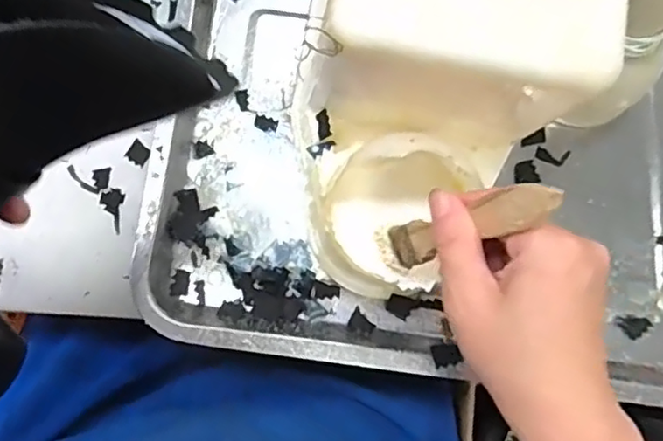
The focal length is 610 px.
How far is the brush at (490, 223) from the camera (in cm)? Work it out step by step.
Edges: (391, 246), (562, 192)
Real size parallel to the image plane ≈ 8.5 cm
Size in the image = √((562 − 391)² + (246 − 192)²) = 179 px
Depth = focal length × real size ÷ size in the image = 610 × 8.5 ÷ 179 = 29.0 cm
